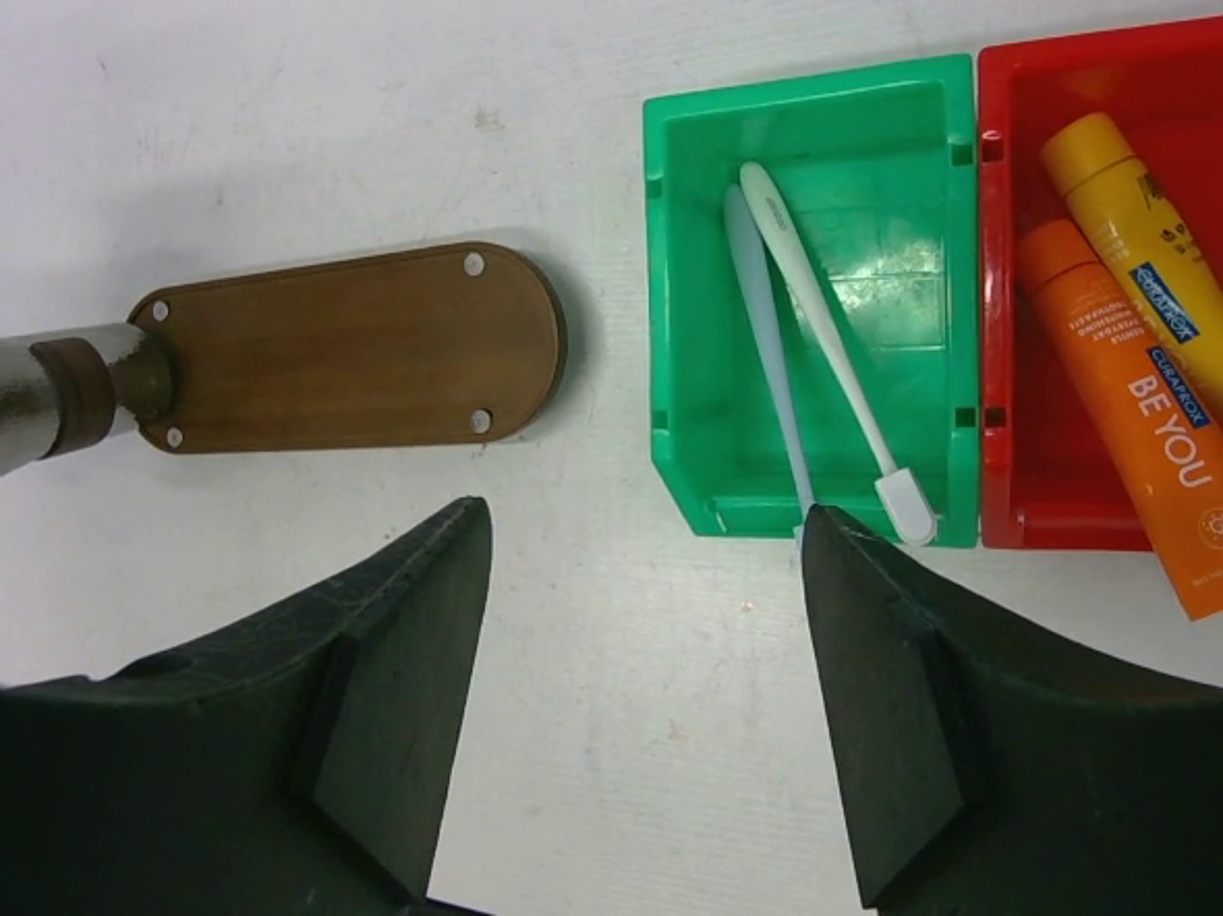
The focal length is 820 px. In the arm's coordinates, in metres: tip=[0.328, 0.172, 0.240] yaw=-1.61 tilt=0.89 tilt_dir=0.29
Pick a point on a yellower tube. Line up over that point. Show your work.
Yellower tube: at (1126, 216)
Where the gripper would land: (843, 436)
Offset right in the picture ≈ 0.106 m
Offset up in the picture ≈ 0.085 m
Picture right, in the arm's axes = (cos(yaw), sin(yaw)) = (cos(-1.61), sin(-1.61)) = (-0.039, -0.999)
Picture up, in the arm's axes = (-sin(yaw), cos(yaw)) = (0.999, -0.039)
Move = offset right * picture right + offset up * picture up = 0.106 * (-0.039, -0.999) + 0.085 * (0.999, -0.039) = (0.081, -0.109) m
New position = tip + move = (0.328, 0.172) + (0.081, -0.109) = (0.409, 0.063) m
Length of the move = sqrt(0.081^2 + (-0.109)^2) = 0.136 m
Already lined up (within 0.02 m)? 0.136 >= 0.02, so no
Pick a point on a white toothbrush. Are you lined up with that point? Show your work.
White toothbrush: at (900, 492)
Where the gripper would land: (843, 436)
Offset right in the picture ≈ 0.030 m
Offset up in the picture ≈ -0.016 m
Picture right, in the arm's axes = (cos(yaw), sin(yaw)) = (cos(-1.61), sin(-1.61)) = (-0.039, -0.999)
Picture up, in the arm's axes = (-sin(yaw), cos(yaw)) = (0.999, -0.039)
Move = offset right * picture right + offset up * picture up = 0.030 * (-0.039, -0.999) + (-0.016) * (0.999, -0.039) = (-0.017, -0.029) m
New position = tip + move = (0.328, 0.172) + (-0.017, -0.029) = (0.311, 0.143) m
Length of the move = sqrt((-0.017)^2 + (-0.029)^2) = 0.034 m
Lined up (within 0.02 m)? 0.034 >= 0.02, so no
